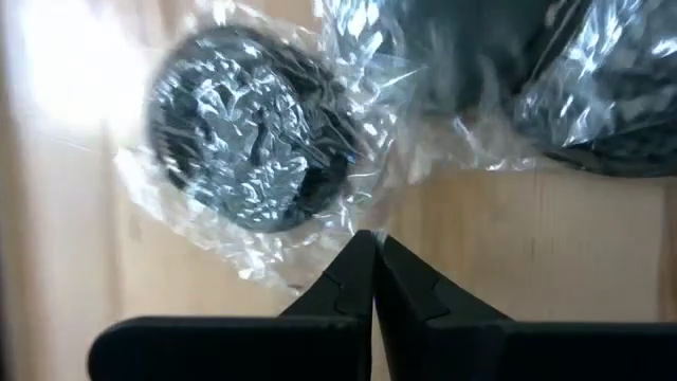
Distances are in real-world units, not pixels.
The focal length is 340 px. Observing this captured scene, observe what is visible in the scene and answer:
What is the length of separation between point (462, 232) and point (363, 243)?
4.4cm

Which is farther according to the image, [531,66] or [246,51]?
[246,51]

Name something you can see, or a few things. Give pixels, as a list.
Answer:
- clear packet [249, 143]

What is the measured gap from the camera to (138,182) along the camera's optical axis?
162 millimetres

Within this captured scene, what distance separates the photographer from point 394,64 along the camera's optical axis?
110mm

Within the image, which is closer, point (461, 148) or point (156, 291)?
point (461, 148)

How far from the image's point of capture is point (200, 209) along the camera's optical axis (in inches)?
5.74

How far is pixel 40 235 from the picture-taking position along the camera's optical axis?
0.191 metres

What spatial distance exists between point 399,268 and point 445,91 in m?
0.059

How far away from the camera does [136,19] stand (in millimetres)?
156

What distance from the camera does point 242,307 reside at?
0.496ft

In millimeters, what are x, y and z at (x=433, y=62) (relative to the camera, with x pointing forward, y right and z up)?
(104, 28, 40)

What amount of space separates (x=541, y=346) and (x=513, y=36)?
0.086 meters

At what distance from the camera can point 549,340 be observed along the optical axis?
0.113 feet

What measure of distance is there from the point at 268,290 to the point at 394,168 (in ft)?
0.244

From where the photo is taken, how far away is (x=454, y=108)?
10.7 centimetres

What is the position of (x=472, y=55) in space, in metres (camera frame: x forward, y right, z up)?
(0.098, 0.038, 0.040)

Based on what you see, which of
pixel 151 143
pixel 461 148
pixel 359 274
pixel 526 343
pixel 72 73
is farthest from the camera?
pixel 72 73
